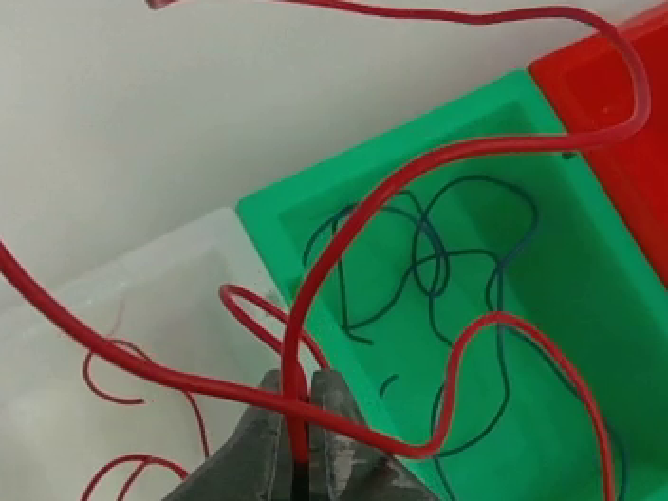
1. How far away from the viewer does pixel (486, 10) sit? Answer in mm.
403 mm
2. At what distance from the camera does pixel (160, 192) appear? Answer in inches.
13.5 in
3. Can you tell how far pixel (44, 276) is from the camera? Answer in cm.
32.4 cm
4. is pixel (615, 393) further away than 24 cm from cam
Yes
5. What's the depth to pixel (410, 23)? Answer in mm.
392 mm
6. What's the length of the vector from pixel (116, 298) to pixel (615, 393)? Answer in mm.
193 mm
